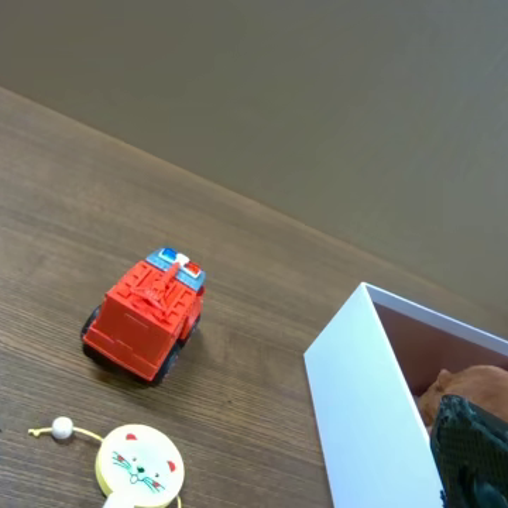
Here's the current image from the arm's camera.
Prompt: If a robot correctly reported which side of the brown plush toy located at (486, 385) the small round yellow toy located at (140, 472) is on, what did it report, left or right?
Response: left

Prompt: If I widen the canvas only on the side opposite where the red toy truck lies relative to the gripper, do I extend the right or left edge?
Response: right

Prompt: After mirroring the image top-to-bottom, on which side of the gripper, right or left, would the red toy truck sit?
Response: left

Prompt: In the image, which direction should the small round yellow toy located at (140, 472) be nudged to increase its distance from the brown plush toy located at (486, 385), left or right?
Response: left

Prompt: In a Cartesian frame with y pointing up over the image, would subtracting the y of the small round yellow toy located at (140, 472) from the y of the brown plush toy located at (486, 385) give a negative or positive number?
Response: positive

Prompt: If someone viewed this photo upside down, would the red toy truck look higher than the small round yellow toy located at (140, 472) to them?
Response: no

